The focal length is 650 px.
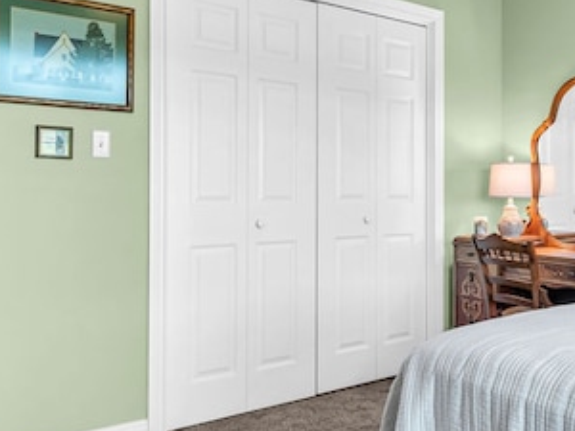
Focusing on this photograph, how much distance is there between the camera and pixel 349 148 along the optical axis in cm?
353

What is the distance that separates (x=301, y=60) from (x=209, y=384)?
165cm

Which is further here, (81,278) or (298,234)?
(298,234)

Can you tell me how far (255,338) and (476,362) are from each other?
1959 mm

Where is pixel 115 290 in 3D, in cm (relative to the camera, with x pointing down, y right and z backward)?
(31, -69, -288)

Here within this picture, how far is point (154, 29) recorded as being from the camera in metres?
2.93

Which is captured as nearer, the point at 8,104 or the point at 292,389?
the point at 8,104

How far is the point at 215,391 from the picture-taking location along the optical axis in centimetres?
318

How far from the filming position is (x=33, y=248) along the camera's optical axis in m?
2.72

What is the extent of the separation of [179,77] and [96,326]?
44.3 inches

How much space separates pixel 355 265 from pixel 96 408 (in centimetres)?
145

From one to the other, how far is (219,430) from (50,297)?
0.93m

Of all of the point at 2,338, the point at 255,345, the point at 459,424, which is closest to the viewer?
the point at 459,424

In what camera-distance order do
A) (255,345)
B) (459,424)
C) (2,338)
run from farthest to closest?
(255,345), (2,338), (459,424)

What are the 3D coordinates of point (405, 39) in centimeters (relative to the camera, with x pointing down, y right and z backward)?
(-103, 69, -371)

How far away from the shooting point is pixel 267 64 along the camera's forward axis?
10.7ft

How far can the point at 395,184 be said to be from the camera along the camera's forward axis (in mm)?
3694

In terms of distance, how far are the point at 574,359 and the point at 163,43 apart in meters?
2.27

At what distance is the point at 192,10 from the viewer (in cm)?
307

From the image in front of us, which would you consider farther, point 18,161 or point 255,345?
point 255,345

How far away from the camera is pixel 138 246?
2.92 meters

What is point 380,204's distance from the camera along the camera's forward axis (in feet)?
12.0

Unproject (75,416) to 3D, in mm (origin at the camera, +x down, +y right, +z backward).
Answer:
(806, -827, -2810)
